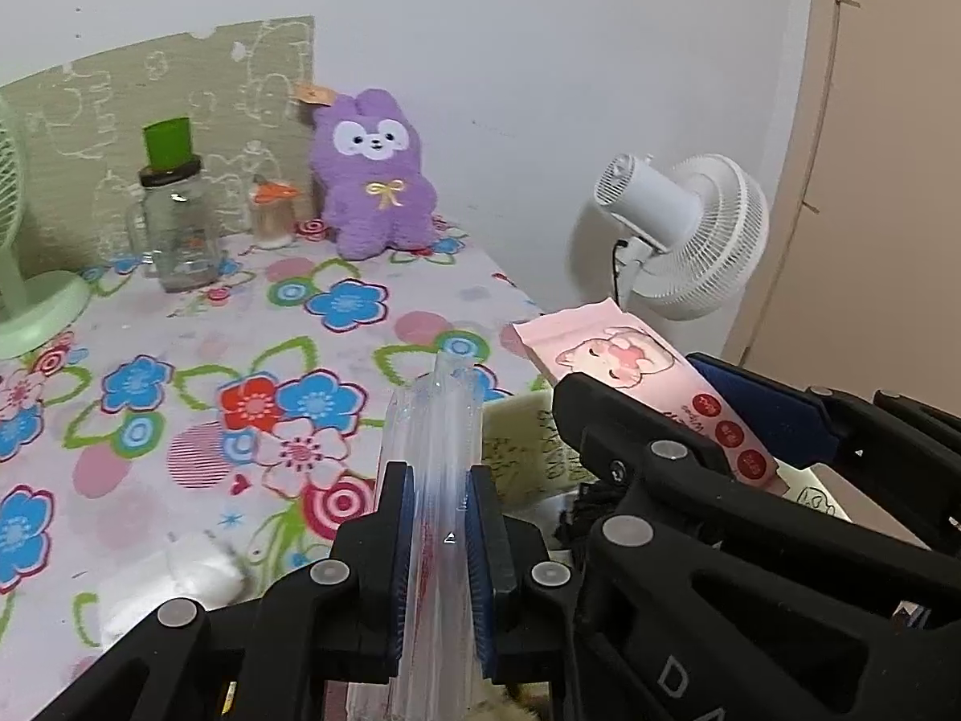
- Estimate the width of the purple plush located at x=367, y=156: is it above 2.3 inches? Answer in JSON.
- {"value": true}
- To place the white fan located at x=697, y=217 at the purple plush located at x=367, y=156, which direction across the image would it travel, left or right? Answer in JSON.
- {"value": "left"}
